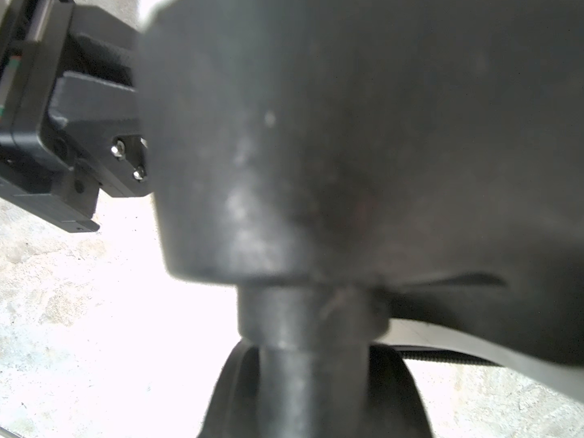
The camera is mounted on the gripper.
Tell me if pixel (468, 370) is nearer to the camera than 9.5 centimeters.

No.

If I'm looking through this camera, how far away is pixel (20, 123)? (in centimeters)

About 10.3 centimeters from the camera.

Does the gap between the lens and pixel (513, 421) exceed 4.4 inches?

Yes.

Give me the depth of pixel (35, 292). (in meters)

Estimated at 0.270 meters.

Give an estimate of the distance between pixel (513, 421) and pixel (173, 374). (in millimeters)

They're about 319 millimeters apart.

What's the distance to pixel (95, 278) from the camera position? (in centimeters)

It's roughly 26.6 centimeters from the lens.

